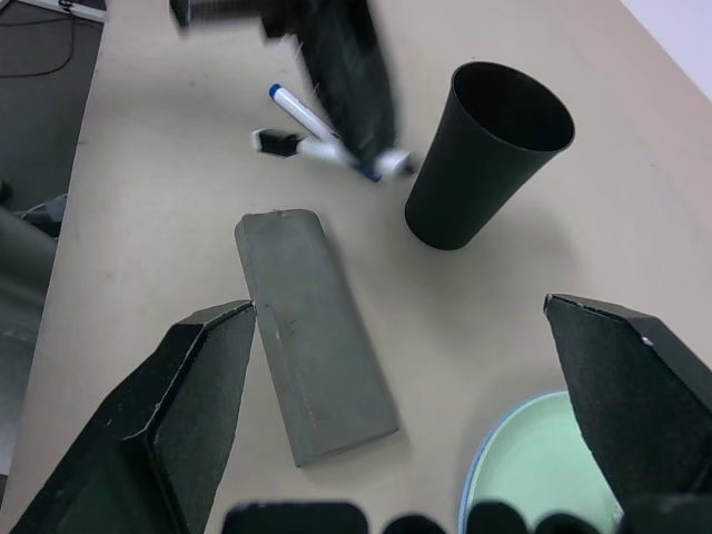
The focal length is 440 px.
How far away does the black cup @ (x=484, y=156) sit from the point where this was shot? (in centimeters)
~25.0 centimeters
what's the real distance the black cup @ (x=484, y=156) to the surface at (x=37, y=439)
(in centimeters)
~27.7 centimeters
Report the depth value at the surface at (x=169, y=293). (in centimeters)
~26.4 centimeters
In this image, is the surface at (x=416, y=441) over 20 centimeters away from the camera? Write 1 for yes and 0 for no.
1
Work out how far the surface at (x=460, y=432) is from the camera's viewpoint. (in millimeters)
~258 millimeters
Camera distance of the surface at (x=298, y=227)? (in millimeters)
~288 millimeters
